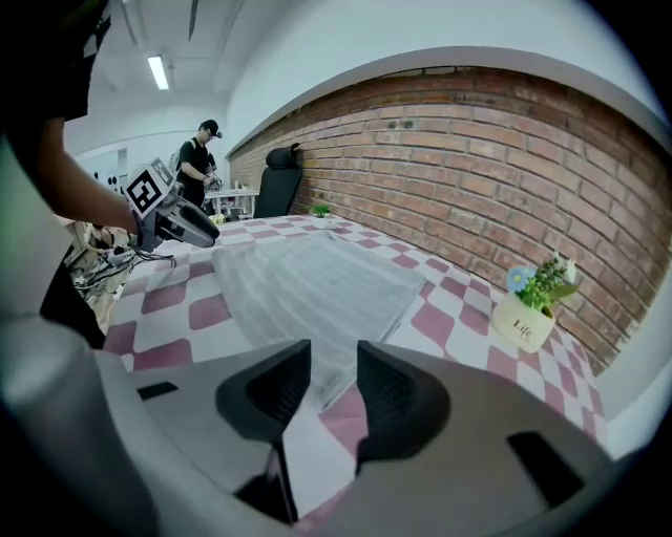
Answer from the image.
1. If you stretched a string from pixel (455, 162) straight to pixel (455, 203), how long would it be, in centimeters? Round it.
14 centimeters.
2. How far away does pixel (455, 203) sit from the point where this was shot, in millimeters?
426 millimeters.
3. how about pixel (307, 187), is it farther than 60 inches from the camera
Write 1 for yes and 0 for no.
0
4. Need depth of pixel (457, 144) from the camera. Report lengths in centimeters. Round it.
36 centimeters.
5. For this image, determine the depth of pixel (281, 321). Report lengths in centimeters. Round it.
20 centimeters.
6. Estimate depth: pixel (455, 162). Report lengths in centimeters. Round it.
38 centimeters.
